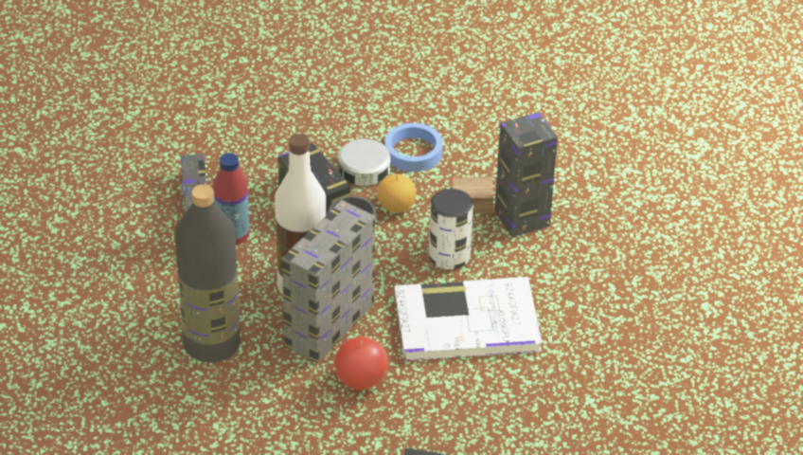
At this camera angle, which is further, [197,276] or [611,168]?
[611,168]

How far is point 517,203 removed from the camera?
349.1cm

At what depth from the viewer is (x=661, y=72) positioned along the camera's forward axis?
385.1 cm

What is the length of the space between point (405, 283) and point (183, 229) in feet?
1.435

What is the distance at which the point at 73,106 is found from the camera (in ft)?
12.324

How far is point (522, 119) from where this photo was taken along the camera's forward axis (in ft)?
11.340

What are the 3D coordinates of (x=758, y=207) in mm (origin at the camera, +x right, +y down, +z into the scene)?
(586, -33, 3604)

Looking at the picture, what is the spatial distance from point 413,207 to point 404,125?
17.7cm

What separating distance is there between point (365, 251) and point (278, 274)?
0.174m

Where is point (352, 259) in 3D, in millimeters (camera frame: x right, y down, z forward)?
(-73, 47, 3289)

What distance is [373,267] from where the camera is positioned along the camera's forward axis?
132.53 inches

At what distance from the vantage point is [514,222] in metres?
3.518

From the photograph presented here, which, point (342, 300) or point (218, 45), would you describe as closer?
point (342, 300)

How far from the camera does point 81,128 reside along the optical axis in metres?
3.716

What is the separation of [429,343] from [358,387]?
144 millimetres

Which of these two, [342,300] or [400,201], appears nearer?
[342,300]

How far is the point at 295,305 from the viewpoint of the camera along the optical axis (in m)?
3.277
